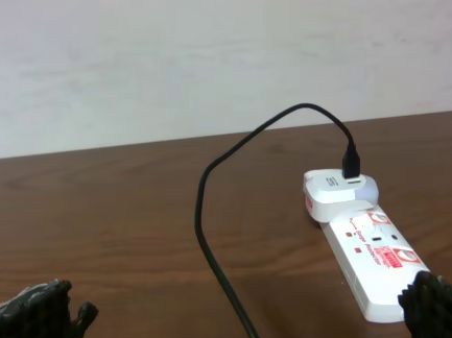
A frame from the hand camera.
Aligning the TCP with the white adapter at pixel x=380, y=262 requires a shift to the right.
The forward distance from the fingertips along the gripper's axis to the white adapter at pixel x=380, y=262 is 17 centimetres.
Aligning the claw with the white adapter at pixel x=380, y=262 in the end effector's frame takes 13 centimetres to the right and 11 centimetres down.
